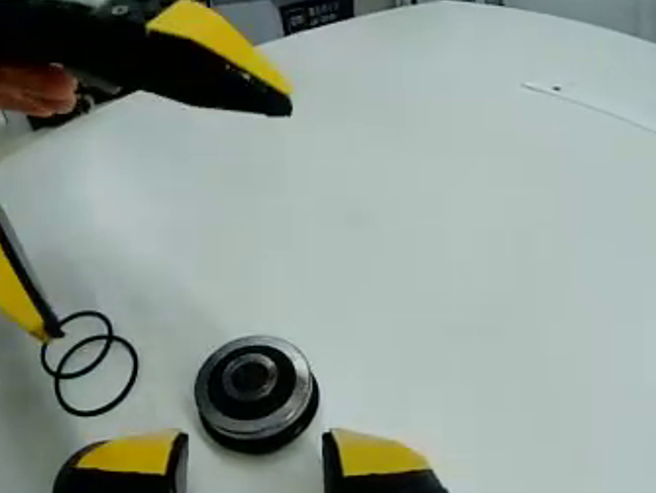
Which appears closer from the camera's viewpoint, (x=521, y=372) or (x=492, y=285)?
(x=521, y=372)

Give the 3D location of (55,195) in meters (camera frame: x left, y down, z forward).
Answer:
(0.236, -0.045, 0.307)

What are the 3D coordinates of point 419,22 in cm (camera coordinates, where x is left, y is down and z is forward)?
(-19.1, -41.5, 69.8)

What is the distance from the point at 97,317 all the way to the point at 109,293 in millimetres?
18

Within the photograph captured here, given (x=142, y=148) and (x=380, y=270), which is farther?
(x=142, y=148)

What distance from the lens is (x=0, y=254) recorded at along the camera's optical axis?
65mm

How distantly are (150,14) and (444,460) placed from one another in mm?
169

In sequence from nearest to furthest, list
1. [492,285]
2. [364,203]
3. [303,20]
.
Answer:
[492,285] → [364,203] → [303,20]

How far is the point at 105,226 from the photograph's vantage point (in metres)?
0.255

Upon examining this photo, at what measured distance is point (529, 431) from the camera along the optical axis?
0.128 metres

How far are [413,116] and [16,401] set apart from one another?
1.134 ft

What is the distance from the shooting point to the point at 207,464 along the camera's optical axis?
0.128 meters

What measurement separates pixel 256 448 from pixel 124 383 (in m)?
0.070

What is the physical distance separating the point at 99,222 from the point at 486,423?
26.5 centimetres

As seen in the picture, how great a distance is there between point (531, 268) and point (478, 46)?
46.8 cm

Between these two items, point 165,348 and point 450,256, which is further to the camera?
point 450,256

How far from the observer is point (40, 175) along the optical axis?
1.142ft

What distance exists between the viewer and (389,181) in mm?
261

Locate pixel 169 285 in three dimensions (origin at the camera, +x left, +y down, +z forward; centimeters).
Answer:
(8.1, 2.1, 20.3)

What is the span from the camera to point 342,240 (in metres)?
0.220

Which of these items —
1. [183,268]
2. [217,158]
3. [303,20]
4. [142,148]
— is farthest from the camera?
[303,20]

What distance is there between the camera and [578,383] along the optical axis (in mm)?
138

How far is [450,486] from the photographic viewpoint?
11.7 cm
